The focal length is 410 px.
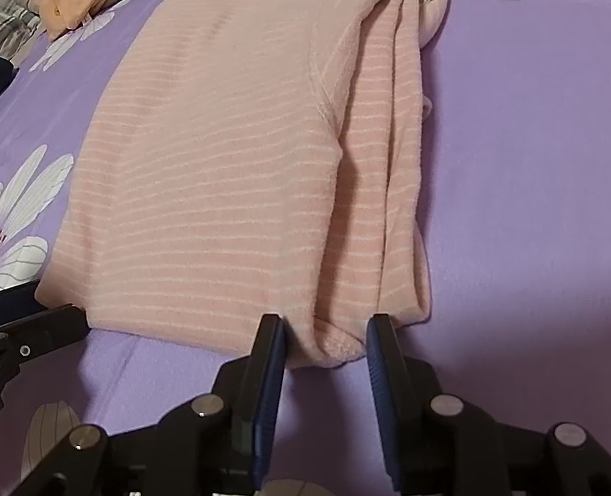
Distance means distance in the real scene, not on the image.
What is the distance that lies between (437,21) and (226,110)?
0.375 ft

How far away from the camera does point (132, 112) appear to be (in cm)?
19.9

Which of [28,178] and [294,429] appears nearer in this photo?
[294,429]

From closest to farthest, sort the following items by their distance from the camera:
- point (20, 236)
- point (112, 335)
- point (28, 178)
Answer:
1. point (112, 335)
2. point (20, 236)
3. point (28, 178)

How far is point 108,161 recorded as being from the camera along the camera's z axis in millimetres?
193

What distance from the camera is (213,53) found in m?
0.197

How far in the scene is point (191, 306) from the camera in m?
0.142

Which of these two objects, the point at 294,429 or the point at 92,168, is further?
the point at 92,168

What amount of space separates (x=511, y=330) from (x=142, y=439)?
101 mm

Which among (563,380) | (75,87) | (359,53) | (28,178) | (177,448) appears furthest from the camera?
(75,87)

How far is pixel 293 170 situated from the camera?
0.435 feet

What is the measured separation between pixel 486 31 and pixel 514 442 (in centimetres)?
18.3

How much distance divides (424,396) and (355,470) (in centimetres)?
4.5

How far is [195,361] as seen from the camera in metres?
0.145

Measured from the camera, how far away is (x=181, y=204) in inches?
6.27

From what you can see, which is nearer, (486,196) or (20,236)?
(486,196)

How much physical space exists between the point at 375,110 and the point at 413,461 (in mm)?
112

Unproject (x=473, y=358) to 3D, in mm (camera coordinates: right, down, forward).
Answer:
(48, 33, 110)

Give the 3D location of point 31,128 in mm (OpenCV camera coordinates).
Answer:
(-306, -126, 367)

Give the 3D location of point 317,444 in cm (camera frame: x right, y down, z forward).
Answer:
(0.3, 6.1, 11.6)

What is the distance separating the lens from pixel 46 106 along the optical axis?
377mm

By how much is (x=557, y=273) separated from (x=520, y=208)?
2.6 centimetres

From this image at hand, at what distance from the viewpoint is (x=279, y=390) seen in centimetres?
9.7
